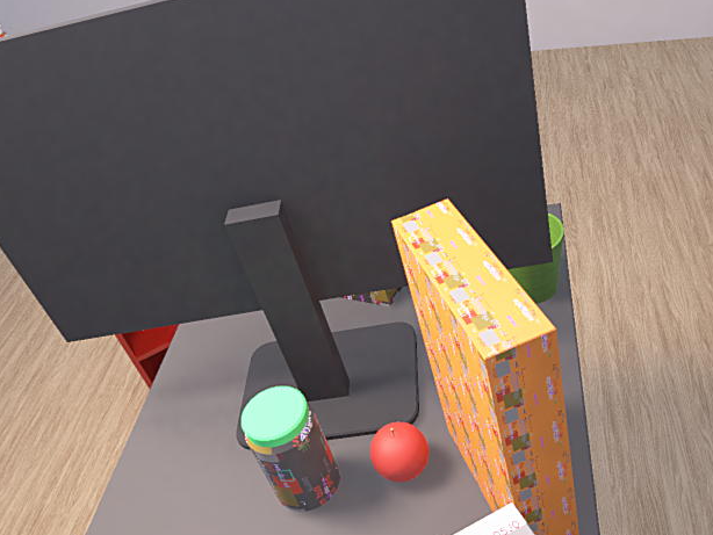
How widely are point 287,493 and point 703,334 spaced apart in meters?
1.372

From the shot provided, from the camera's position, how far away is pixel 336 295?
80.8 cm

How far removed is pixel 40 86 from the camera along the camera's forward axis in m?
0.661

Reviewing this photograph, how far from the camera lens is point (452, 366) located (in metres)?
0.621

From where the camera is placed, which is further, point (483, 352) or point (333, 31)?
point (333, 31)

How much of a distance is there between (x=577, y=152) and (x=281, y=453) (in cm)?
204.7

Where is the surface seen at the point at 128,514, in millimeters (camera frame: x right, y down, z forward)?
(-257, 279, 834)

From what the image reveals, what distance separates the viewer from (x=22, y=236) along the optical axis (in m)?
0.770

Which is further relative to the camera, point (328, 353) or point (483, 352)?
point (328, 353)

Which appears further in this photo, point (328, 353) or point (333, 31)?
point (328, 353)

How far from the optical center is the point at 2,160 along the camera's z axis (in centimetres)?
71.2

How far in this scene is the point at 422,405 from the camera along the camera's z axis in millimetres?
848

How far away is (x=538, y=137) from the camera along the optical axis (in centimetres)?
67.5

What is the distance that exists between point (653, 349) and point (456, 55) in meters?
1.369

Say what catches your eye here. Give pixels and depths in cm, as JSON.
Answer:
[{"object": "jar", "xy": [290, 448], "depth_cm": 71.0}, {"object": "box", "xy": [494, 373], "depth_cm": 49.7}, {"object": "monitor", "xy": [258, 152], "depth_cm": 69.6}]

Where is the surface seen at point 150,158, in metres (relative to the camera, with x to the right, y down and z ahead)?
(-0.196, -0.104, 0.705)

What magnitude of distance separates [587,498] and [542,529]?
0.341 feet

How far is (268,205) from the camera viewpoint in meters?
0.725
